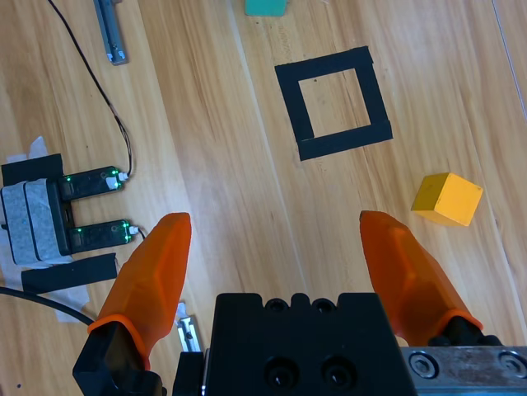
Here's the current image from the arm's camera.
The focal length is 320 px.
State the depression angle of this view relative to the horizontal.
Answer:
84°
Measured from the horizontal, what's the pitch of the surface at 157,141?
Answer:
0°
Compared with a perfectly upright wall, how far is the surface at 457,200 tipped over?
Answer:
90°
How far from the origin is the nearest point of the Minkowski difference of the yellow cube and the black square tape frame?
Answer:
52 mm
